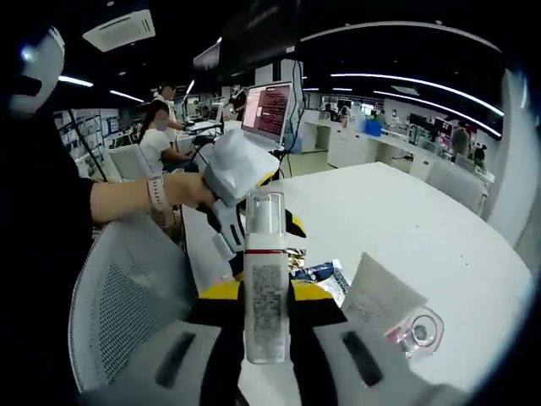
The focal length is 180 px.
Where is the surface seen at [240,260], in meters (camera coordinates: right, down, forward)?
(-0.031, 0.063, 0.185)

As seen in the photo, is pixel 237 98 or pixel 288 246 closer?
pixel 288 246

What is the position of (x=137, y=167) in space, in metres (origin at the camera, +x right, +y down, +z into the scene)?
(-0.909, -0.246, 0.972)

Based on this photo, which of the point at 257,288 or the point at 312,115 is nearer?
the point at 257,288

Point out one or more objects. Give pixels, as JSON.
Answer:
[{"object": "clear-capped pump bottle", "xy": [265, 282]}]

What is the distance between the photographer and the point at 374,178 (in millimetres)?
714

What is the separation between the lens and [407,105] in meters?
3.338

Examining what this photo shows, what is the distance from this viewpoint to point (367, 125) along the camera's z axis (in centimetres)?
227.4

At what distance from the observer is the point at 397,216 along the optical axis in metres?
0.456

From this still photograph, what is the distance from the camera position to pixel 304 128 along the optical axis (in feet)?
10.891

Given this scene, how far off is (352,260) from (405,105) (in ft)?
18.532

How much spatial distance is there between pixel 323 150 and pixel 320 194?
3394mm

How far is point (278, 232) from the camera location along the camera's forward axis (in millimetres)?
111

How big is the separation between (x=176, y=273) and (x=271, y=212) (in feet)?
0.868

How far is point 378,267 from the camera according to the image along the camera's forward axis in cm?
9.4

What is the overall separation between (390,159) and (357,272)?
3489 millimetres

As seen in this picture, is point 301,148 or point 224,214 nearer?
point 224,214

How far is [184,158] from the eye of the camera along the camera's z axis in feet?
4.321
